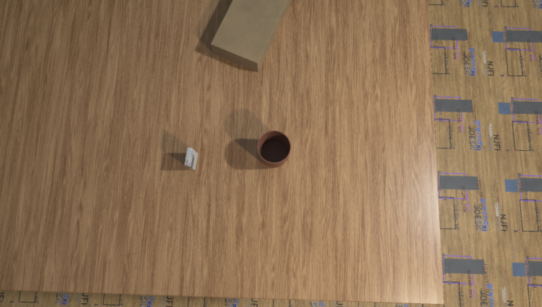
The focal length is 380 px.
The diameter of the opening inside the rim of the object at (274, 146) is 6 cm.
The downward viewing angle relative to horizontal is 79°.
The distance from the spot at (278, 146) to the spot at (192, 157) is 19 cm.
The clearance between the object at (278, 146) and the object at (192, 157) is 14 cm.
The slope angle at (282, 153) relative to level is 0°.
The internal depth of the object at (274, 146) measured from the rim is 8 cm.
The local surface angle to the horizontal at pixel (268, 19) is 0°.
